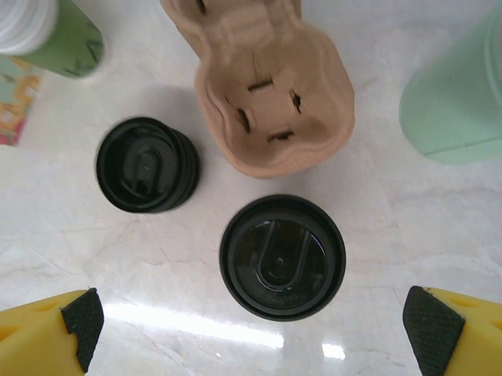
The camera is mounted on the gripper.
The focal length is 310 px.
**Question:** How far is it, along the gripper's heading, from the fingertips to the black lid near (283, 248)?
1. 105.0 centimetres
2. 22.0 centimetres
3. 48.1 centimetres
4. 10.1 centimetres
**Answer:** 4

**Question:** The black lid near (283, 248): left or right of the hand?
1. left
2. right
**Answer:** 2

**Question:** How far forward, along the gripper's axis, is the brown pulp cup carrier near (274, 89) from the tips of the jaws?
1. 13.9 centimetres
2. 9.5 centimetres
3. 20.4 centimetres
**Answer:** 3

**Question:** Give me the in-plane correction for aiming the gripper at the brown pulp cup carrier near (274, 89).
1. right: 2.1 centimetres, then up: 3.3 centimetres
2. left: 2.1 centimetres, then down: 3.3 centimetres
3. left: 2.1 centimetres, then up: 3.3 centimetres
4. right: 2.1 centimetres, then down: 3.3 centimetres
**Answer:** 1

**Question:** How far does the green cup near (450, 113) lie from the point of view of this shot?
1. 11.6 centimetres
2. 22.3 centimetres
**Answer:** 2

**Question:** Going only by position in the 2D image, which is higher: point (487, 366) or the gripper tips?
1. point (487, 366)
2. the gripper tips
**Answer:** 2

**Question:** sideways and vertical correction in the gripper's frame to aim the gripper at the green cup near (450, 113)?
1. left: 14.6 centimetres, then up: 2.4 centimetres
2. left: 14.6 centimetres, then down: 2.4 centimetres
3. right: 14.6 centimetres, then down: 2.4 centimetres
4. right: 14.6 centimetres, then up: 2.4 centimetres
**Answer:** 4

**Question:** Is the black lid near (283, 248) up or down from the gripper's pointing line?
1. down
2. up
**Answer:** 1

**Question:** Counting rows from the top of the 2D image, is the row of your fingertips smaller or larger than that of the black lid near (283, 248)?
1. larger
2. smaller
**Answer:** 1

